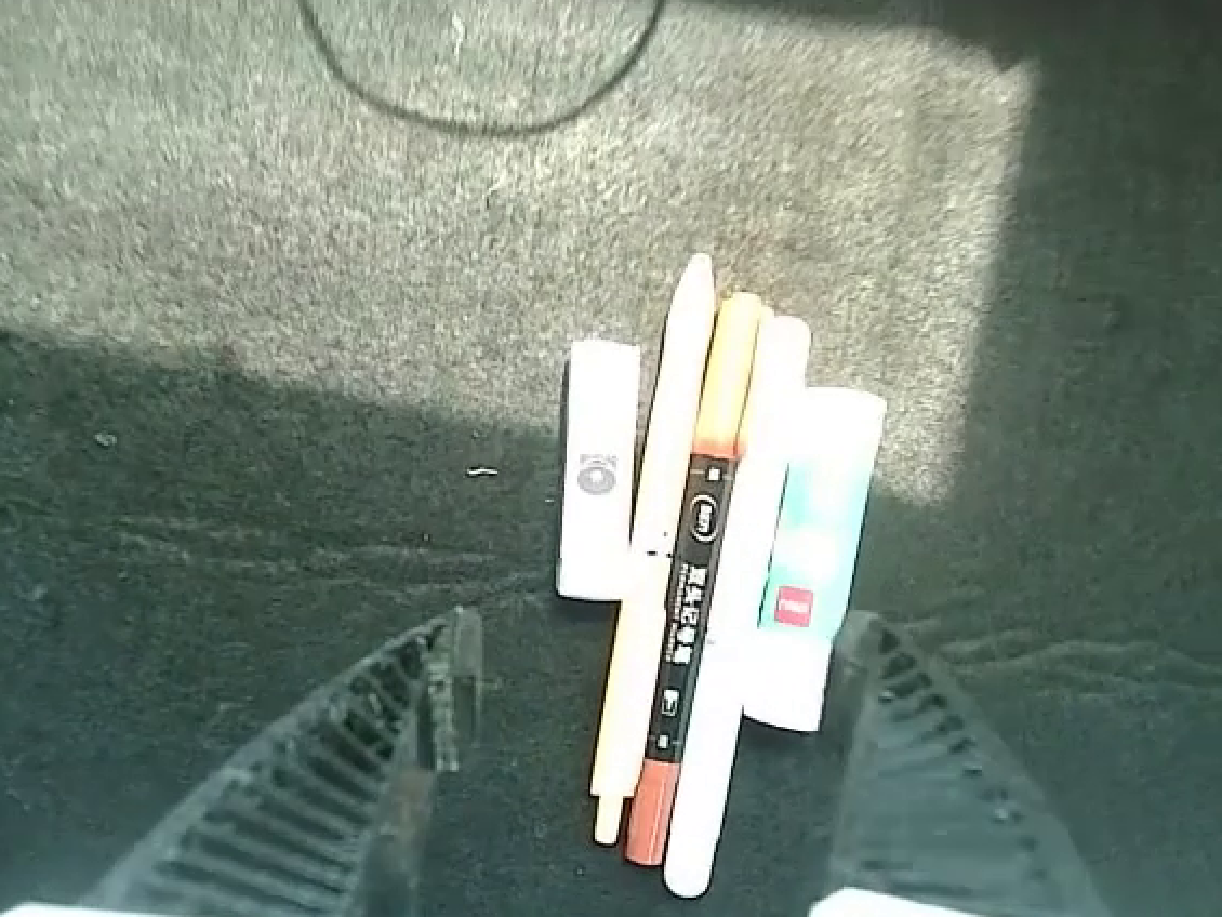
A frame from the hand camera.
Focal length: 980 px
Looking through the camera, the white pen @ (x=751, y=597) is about 23.9 cm away.
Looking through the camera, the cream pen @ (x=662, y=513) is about 24.2 cm away.
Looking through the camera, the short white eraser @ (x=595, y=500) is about 24.1 cm away.
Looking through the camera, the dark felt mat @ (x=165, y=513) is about 24.5 cm away.
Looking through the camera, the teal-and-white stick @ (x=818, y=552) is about 23.5 cm away.
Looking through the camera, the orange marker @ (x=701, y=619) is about 23.9 cm away.
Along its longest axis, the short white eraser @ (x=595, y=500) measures 6.4 cm.
